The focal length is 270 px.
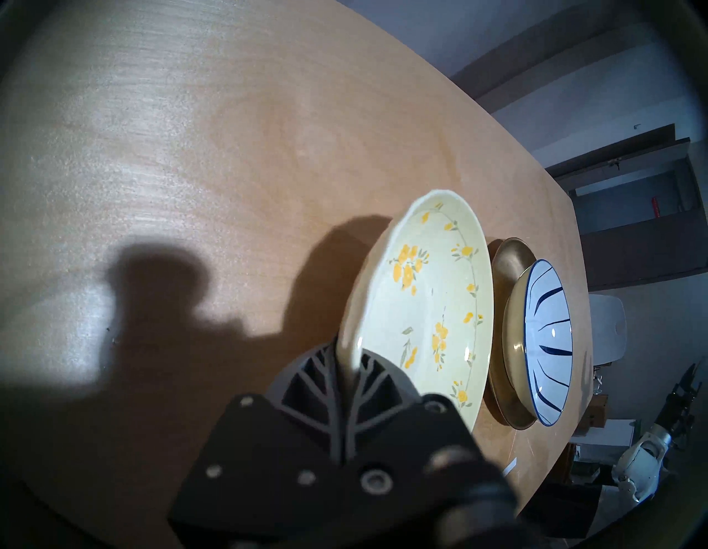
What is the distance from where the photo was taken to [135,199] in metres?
0.110

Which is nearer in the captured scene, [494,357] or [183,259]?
[183,259]

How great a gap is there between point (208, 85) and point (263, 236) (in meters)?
0.093

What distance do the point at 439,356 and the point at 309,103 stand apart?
0.684ft

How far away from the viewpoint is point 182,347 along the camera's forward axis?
11.5 cm

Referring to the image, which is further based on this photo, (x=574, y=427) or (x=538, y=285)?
(x=574, y=427)

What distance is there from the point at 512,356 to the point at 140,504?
1.016 ft

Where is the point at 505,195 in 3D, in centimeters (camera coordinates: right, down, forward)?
(22.8, -11.0, 36.7)

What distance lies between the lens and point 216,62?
0.140 m

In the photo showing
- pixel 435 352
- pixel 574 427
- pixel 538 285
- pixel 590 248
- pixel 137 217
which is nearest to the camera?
pixel 137 217

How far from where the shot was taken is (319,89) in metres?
0.185

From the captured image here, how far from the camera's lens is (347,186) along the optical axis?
188 mm

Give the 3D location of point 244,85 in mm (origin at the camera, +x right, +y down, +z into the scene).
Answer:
(-63, -114, 150)

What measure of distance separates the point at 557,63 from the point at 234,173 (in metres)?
2.228

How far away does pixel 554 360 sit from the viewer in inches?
13.68

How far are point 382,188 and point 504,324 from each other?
0.644ft

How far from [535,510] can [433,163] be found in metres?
1.938

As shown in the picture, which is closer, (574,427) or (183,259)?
(183,259)

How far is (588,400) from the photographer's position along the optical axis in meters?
0.608

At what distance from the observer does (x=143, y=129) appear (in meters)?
0.114

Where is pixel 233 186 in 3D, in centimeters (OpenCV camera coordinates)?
(-6.1, -4.6, 13.9)

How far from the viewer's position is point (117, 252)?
0.104 m

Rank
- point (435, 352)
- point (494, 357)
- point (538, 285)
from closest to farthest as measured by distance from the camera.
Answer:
point (435, 352) < point (494, 357) < point (538, 285)
